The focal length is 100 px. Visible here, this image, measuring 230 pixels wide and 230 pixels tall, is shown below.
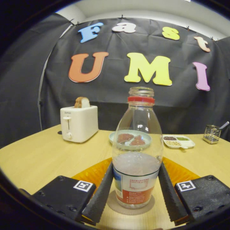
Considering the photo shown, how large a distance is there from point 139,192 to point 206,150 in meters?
0.43

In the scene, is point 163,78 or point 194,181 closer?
point 194,181

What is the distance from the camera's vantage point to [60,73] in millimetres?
726

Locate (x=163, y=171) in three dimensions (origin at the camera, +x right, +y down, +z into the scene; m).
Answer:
(0.051, 0.072, 0.091)

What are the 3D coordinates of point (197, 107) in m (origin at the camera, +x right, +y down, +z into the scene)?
(0.604, -0.076, 0.603)

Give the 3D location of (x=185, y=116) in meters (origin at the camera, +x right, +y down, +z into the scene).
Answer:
(0.494, 0.007, 0.621)

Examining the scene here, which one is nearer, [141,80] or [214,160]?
[214,160]

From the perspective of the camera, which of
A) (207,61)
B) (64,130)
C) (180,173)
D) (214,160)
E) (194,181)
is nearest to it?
(194,181)

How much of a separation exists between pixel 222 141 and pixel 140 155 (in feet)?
2.15

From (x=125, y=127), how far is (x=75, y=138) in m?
0.36

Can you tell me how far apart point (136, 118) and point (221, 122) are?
1023 mm

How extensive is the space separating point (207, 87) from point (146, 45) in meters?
0.64

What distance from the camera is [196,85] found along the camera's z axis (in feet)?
1.94

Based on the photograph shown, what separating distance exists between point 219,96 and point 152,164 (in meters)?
1.01

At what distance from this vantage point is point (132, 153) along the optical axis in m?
0.10

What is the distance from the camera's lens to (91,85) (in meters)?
0.70

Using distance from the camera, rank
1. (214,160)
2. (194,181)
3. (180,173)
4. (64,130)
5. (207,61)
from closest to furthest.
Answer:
(194,181) < (180,173) < (214,160) < (64,130) < (207,61)

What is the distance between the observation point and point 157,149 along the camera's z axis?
0.10 meters

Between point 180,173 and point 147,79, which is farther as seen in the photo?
point 147,79

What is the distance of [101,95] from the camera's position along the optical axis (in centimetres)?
68.6

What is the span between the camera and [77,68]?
0.71 meters

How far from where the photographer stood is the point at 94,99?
69.4cm

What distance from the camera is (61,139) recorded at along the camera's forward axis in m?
0.46
